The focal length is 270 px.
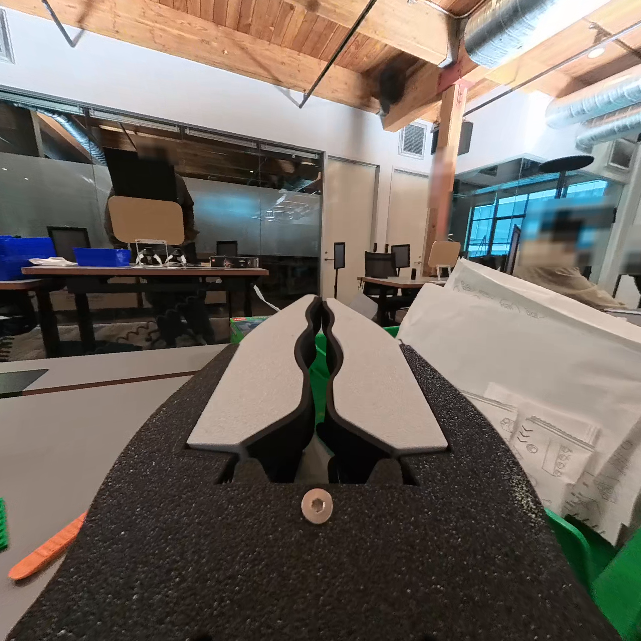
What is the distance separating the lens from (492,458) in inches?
2.41

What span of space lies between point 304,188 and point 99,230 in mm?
2661

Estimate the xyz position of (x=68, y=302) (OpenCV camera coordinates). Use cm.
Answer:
(-294.8, -20.5, 314.7)

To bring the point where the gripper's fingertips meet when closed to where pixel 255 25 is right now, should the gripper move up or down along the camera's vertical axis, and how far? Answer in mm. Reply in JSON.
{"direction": "up", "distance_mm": 3310}

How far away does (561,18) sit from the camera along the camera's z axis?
194.5 centimetres

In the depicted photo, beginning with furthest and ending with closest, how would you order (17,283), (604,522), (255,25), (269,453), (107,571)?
(255,25)
(17,283)
(604,522)
(269,453)
(107,571)

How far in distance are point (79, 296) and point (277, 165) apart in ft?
10.018

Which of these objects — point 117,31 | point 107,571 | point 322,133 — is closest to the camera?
point 107,571

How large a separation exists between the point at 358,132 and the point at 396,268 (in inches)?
88.21

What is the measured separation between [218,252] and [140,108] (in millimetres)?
1973

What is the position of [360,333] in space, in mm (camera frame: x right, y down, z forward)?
(15, 5, 100)

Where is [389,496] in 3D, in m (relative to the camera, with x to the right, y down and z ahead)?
(0.013, 0.033, 0.051)

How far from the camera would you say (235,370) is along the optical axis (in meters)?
0.084

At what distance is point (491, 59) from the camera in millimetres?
2258

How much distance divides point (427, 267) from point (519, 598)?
12.429ft

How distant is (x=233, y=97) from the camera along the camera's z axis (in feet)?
10.876

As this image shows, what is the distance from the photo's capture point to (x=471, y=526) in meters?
0.047

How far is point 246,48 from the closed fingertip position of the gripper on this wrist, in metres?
4.505

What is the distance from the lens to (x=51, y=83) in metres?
2.695

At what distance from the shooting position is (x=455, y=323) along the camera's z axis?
0.987 ft

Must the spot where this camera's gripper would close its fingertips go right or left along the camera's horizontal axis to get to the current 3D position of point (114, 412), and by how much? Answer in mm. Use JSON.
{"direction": "left", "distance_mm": 298}

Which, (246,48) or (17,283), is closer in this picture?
(17,283)

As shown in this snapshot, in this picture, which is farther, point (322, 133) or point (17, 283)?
point (322, 133)

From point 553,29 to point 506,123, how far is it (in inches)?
82.58

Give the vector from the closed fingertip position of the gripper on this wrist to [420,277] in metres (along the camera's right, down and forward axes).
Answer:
(1.103, -0.462, 2.815)

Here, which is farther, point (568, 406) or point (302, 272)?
point (302, 272)

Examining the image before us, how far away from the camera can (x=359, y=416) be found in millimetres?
70
